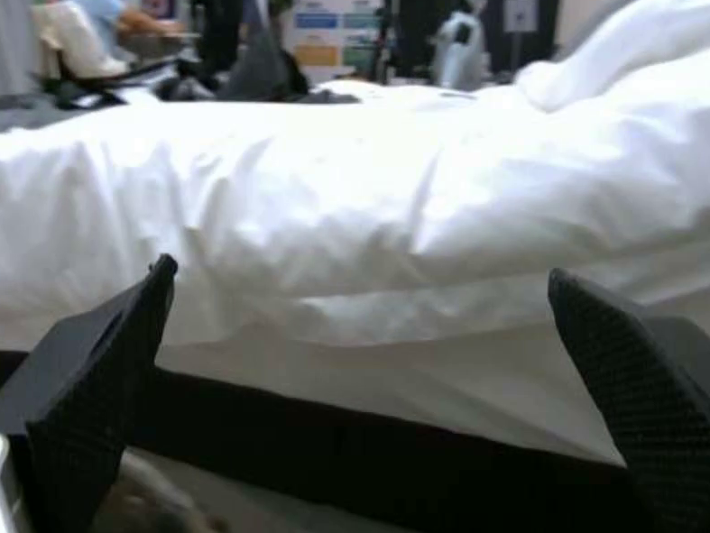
Question: Pixel (319, 395) from pixel (437, 491), distance in meters? No need to be exact.
Answer: 0.16 m

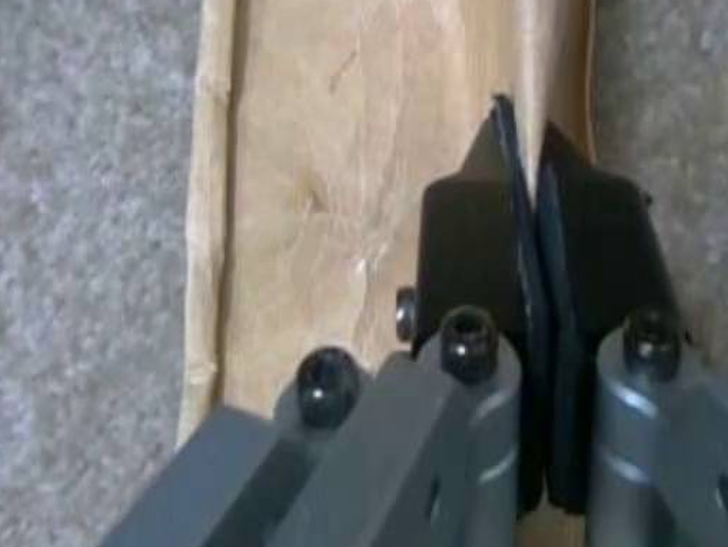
Question: Pixel (251, 36) from pixel (89, 411), distance in meters? No need to be exact.
Answer: 0.08 m

